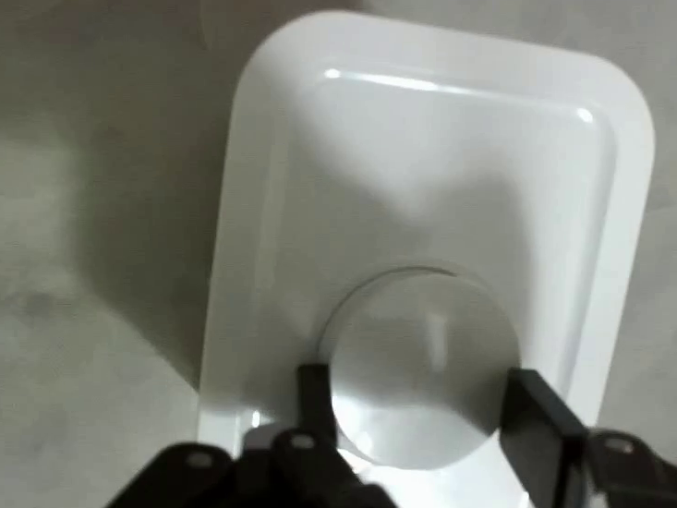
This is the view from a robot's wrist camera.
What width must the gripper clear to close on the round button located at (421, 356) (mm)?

46

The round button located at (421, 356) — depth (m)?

0.159

